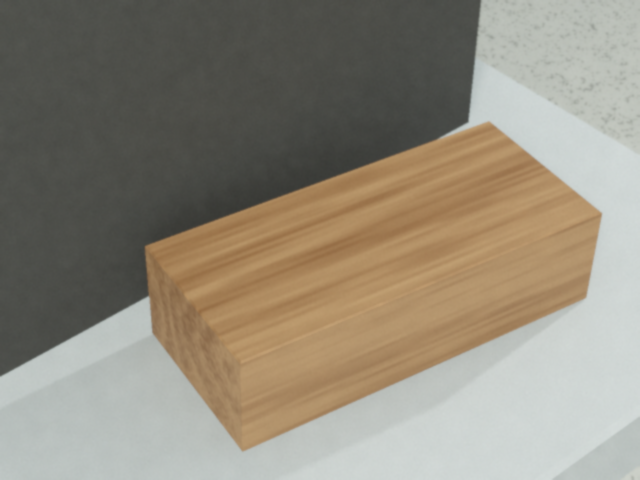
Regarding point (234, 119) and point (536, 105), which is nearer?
point (234, 119)

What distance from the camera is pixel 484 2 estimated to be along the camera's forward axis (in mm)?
2160

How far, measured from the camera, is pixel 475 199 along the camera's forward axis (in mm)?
413

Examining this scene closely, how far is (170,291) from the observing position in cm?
38.8

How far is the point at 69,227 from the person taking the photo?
390 mm

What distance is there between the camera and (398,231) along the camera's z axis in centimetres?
40.1

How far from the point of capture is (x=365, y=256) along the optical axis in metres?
0.39

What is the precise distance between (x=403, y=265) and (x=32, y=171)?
10.5 cm

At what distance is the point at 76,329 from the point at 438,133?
155 millimetres

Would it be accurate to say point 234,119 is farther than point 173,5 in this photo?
Yes

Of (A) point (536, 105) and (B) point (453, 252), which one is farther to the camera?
(A) point (536, 105)

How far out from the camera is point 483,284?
397 mm

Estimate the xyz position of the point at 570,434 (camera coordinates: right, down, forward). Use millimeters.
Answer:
(70, 54, 388)

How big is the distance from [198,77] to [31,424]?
10.8cm

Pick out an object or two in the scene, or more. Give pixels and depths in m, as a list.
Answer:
- block [367, 279]: 0.384 m

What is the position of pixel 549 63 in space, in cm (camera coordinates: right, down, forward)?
(33.5, -25.8, 202.8)

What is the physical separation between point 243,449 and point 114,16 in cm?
12.2

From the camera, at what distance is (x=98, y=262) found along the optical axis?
406 millimetres
